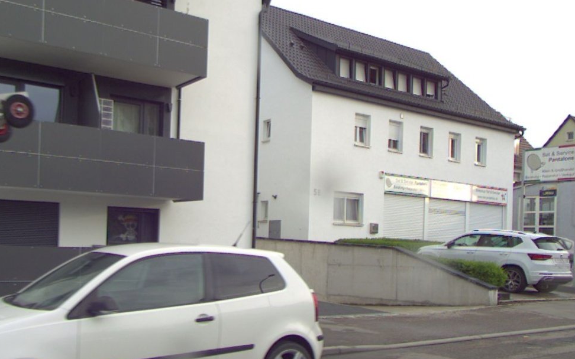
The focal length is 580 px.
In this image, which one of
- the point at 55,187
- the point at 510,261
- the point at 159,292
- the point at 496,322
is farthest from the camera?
the point at 510,261

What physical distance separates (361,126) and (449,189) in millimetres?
6395

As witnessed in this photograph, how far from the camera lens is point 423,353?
26.4ft

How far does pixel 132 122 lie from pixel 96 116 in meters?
2.43

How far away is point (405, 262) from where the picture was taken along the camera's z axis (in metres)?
16.0

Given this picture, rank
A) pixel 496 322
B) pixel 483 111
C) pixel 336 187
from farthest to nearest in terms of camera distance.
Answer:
pixel 483 111 → pixel 336 187 → pixel 496 322

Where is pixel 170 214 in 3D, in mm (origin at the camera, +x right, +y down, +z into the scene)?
(-3023, 863, 14785)

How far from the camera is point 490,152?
32.2 metres

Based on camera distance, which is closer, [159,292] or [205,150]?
[159,292]

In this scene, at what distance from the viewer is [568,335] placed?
10219mm

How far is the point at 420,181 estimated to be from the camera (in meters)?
28.5

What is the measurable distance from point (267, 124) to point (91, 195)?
1350 centimetres

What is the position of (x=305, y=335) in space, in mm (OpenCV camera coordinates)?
(164, 1422, 5524)

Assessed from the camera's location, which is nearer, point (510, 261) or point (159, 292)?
point (159, 292)

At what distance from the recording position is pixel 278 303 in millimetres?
5418

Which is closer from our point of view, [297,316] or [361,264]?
[297,316]

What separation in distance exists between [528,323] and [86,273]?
9270mm

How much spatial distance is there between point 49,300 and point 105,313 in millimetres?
444

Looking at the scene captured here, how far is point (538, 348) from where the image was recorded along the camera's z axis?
28.6 feet

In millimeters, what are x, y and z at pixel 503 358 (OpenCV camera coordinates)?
(2823, 2283, 8043)

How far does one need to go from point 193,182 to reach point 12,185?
4019 mm

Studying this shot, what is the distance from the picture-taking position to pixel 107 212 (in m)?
13.9

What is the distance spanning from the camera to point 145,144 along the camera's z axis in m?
12.7
